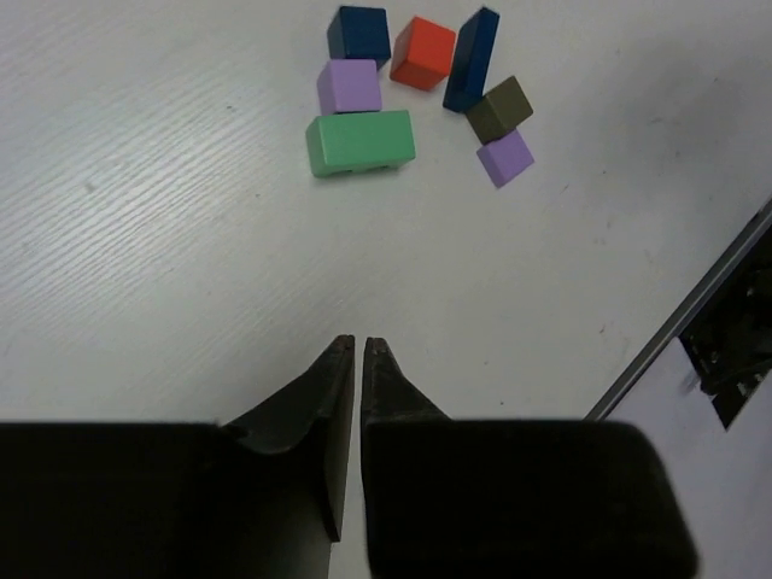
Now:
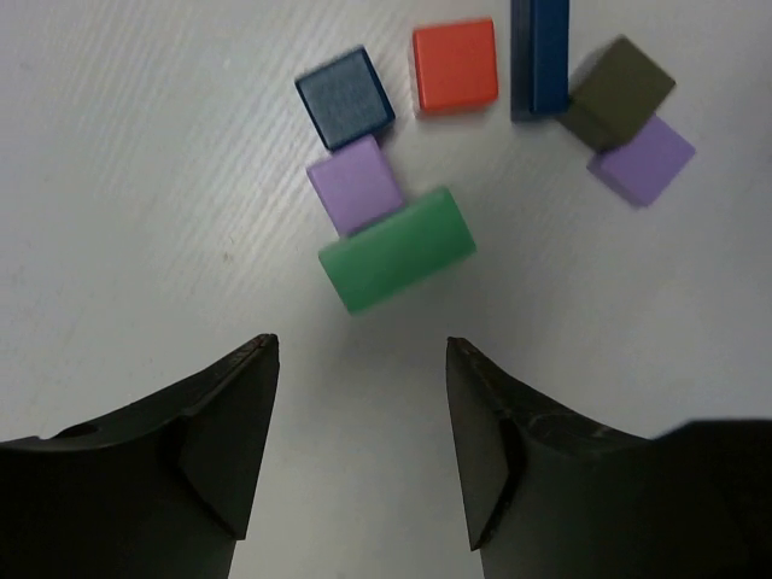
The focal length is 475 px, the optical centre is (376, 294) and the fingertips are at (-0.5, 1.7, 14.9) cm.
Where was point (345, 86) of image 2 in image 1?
[369, 24]
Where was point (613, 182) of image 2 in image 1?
[489, 162]
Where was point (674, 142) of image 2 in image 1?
[524, 151]
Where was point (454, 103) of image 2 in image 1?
[423, 67]
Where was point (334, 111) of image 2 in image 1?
[359, 33]
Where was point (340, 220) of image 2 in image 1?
[339, 100]
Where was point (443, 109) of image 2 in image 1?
[413, 71]
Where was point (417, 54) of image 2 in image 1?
[413, 30]
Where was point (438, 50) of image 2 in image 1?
[425, 32]
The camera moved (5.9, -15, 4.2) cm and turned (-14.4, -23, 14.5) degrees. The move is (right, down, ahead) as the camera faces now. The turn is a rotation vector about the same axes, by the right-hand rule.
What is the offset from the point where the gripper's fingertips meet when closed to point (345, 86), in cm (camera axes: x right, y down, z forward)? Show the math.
Match in image 1: (369, 24)
Lens distortion: small
With the camera's turn undone = (369, 24) rotated by (14.4, 23, -14.5) degrees = (480, -199)
Shift in y = -199 − 86 = -285 px
Pixels from centre = -199 − 294 = -493 px
Depth = (focal length × move down − pixels from centre × move ahead) / shift = (475 × (-15) − (-493) × 4.2) / (-285) = (-7125 − (-2070.6)) / (-285) = -5054.4 / (-285) = 17.7 cm
Right of the camera = (x − centre x) × depth / focal length = (345 − 376) × 17.7 / 475 = -1.2 cm
Down from the camera = (y − centre y) × depth / focal length = (86 − 294) × 17.7 / 475 = -7.8 cm
Offset = (right, down, depth) − fingertips = (-1.2, -7.8, 17.7) − (-0.5, 1.7, 14.9) = (-0.7, -9.5, 2.8) cm
Between the fingers? no
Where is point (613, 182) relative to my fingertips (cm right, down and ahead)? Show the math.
Match in image 1: (489, 162)
Lens distortion: small
With the camera's turn undone = (489, 162) rotated by (14.4, 23, -14.5) degrees = (686, -88)
Shift in y = -88 − 182 = -270 px
Pixels from centre = -88 − 294 = -382 px
Depth = (focal length × move down − pixels from centre × move ahead) / shift = (475 × (-15) − (-382) × 4.2) / (-270) = (-7125 − (-1604.4)) / (-270) = -5520.6 / (-270) = 20.4 cm
Right of the camera = (x − centre x) × depth / focal length = (613 − 376) × 20.4 / 475 = 10.2 cm
Down from the camera = (y − centre y) × depth / focal length = (182 − 294) × 20.4 / 475 = -4.8 cm
Offset = (right, down, depth) − fingertips = (10.2, -4.8, 20.4) − (-0.5, 1.7, 14.9) = (10.7, -6.5, 5.5) cm
Between the fingers? no
